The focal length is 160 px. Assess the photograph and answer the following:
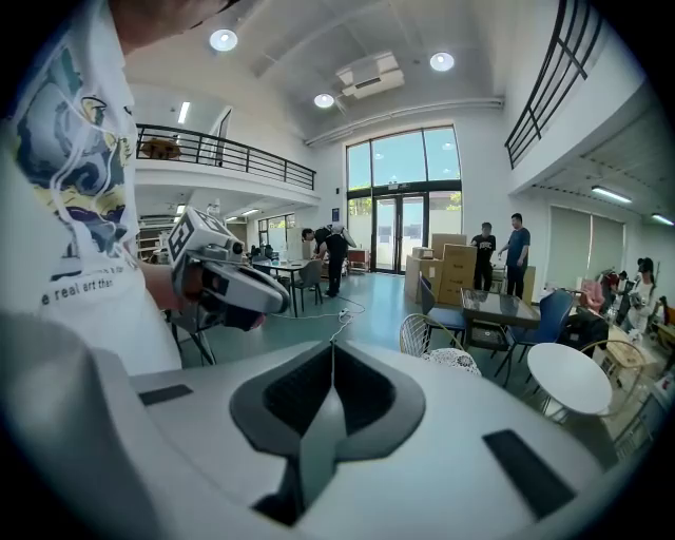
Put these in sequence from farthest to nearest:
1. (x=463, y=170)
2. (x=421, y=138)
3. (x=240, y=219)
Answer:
(x=240, y=219) → (x=421, y=138) → (x=463, y=170)

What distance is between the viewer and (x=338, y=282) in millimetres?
3215

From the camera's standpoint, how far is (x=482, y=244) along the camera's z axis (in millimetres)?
2573

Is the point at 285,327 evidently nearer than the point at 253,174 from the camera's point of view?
Yes

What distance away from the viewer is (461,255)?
240.4cm

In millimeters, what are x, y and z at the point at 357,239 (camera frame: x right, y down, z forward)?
(765, -1031, 5570)

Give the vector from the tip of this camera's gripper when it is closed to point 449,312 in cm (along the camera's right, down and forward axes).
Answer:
(118.2, 39.7, 130.2)

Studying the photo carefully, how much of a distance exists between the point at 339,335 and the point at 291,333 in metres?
0.620

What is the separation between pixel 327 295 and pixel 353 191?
3.945m

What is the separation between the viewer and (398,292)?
3395mm

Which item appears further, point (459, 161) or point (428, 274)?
point (459, 161)

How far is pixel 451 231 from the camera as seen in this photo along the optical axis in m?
3.853

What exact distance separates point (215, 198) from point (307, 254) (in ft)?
12.257

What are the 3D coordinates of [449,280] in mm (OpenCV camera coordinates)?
(2093, 202, 2557)

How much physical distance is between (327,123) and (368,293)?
19.908 feet

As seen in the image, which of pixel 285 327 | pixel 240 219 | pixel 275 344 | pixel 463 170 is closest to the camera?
pixel 275 344

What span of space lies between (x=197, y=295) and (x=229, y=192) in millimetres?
4579

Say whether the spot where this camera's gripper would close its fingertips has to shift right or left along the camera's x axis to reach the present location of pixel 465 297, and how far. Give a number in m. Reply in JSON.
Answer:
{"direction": "right", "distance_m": 1.169}

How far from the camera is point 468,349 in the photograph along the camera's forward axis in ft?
4.589

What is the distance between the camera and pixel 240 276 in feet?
0.523

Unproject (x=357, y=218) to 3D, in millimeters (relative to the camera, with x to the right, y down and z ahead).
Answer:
(760, -1768, 5450)

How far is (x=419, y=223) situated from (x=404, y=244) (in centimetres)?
78.1

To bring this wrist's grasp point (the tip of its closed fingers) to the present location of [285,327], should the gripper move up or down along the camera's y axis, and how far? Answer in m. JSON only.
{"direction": "down", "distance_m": 0.767}

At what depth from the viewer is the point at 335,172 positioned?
17.329ft

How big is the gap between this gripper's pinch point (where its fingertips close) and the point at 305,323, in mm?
2277

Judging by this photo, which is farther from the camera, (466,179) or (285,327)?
(466,179)

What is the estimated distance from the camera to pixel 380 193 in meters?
4.785
